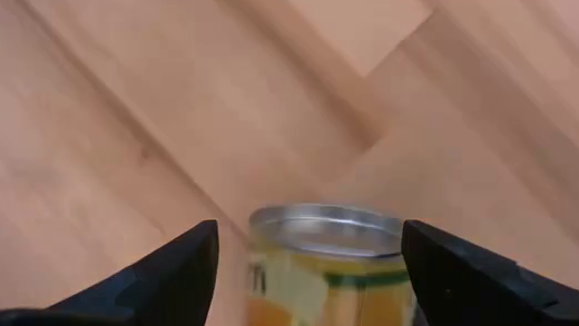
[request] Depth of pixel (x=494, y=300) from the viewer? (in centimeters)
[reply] 7 centimeters
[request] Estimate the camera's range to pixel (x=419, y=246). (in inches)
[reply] 4 inches
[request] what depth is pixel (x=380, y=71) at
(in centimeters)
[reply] 16 centimeters
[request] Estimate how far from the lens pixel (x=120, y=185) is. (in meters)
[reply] 0.18 meters
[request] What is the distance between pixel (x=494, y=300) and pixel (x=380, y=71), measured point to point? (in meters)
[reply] 0.11 meters
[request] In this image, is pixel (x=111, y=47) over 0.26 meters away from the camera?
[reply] No
